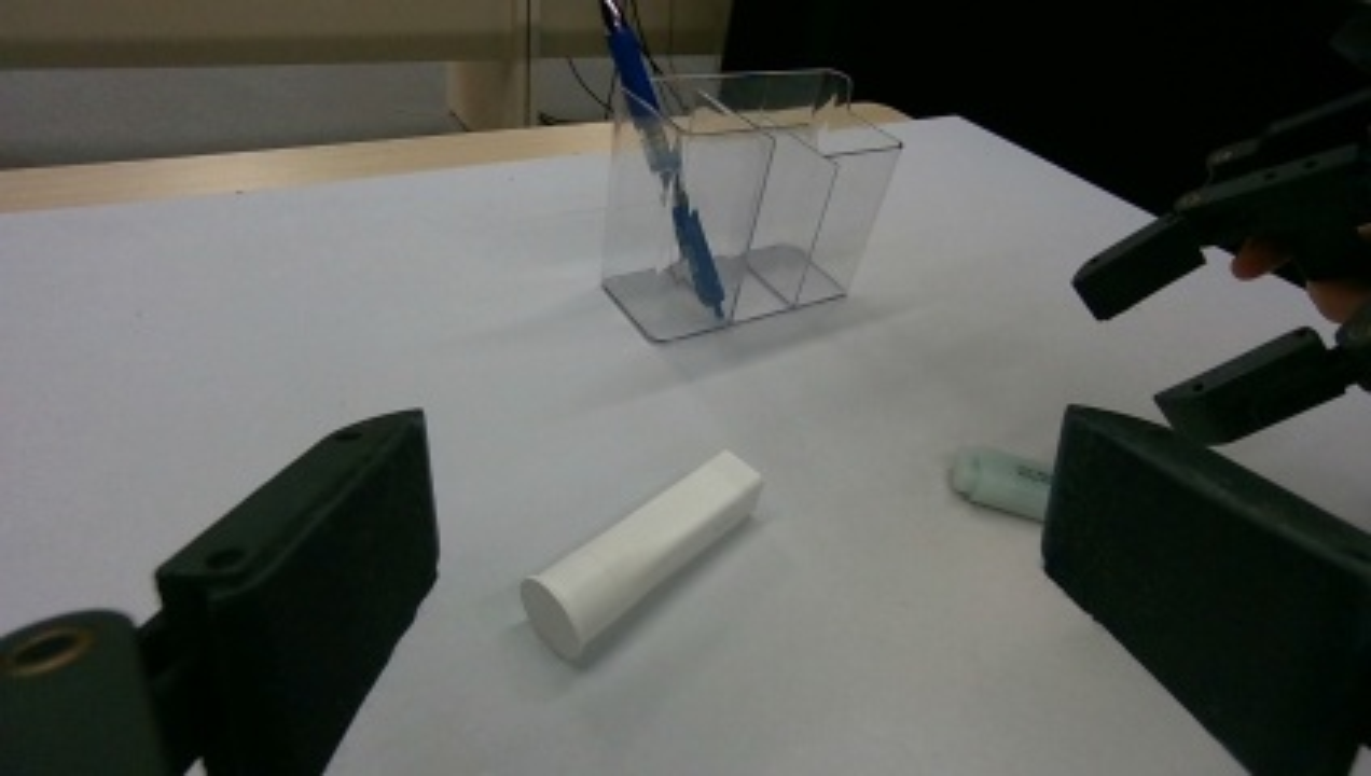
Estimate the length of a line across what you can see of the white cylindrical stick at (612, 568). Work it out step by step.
Real size ≈ 8.8 cm
Edges: (537, 633), (738, 461)
Apparent size = √((738 - 537)² + (633 - 461)²) = 265 px
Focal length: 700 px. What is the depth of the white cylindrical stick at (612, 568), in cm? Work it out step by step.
Depth = focal length · real size / apparent size = 700 · 8.8 / 265 = 23.2 cm
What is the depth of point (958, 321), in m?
0.39
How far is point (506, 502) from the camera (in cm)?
24.7
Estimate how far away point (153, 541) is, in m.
0.21
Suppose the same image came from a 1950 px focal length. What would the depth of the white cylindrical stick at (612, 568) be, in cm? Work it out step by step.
Depth = focal length · real size / apparent size = 1950 · 8.8 / 265 = 64.8 cm
